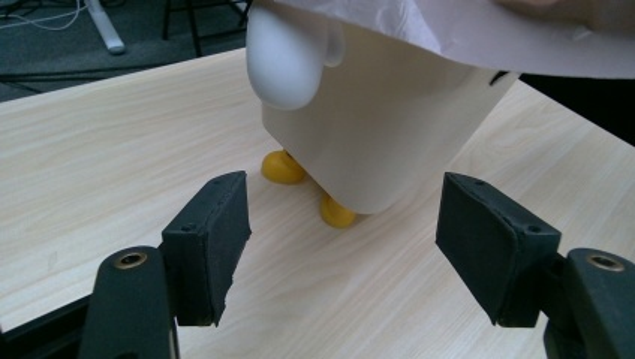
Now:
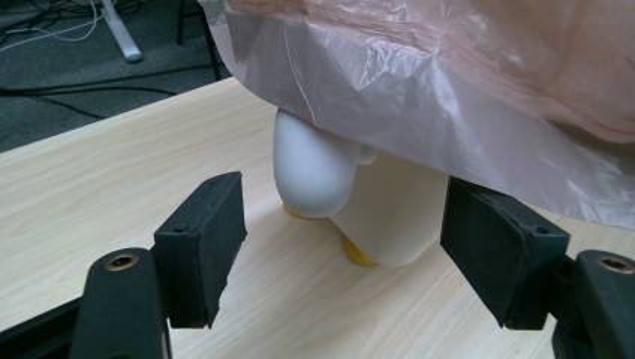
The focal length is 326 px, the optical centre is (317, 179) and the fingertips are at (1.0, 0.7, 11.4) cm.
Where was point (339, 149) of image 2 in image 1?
[302, 32]
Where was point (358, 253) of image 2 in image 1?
[333, 214]
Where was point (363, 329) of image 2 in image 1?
[335, 284]
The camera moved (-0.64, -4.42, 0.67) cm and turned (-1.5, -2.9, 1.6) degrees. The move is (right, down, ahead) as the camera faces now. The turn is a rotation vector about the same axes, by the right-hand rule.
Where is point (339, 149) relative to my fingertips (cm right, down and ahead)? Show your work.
Match in image 1: (302, 32)
Lens distortion: small
Without the rotation = (302, 32) rotated by (1.5, 2.9, -1.6) degrees = (314, 22)
Disparity in y = 22 - 149 = -127 px
Pixels from centre = 22 - 179 = -157 px
Depth = (focal length * move down - pixels from centre * move ahead) / disparity = (326 * (-4.42) - (-157) * 0.67) / (-127) = (-1440.92 - (-105.19)) / (-127) = -1335.73 / (-127) = 10.5 cm
Right of the camera = (x - centre x) * depth / focal length = (339 - 317) * 10.5 / 326 = 0.7 cm
Down from the camera = (y - centre y) * depth / focal length = (149 - 179) * 10.5 / 326 = -1.0 cm
Offset = (right, down, depth) - fingertips = (0.7, -1.0, 10.5) - (1.0, 0.7, 11.4) = (-0.3, -1.7, -0.9) cm
Between the fingers? no
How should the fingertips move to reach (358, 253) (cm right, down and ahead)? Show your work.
Match in image 1: (333, 214)
Lens distortion: small
Without the rotation = (333, 214) rotated by (1.5, 2.9, -1.6) degrees = (350, 205)
Disparity in y = 205 - 253 = -48 px
Pixels from centre = 205 - 179 = 26 px
Depth = (focal length * move down - pixels from centre * move ahead) / disparity = (326 * (-4.42) - 26 * 0.67) / (-48) = (-1440.92 - 17.42) / (-48) = -1458.34 / (-48) = 30.4 cm
Right of the camera = (x - centre x) * depth / focal length = (358 - 317) * 30.4 / 326 = 3.8 cm
Down from the camera = (y - centre y) * depth / focal length = (253 - 179) * 30.4 / 326 = 6.9 cm
Offset = (right, down, depth) - fingertips = (3.8, 6.9, 30.4) - (1.0, 0.7, 11.4) = (2.8, 6.2, 19.0) cm
Between the fingers? no
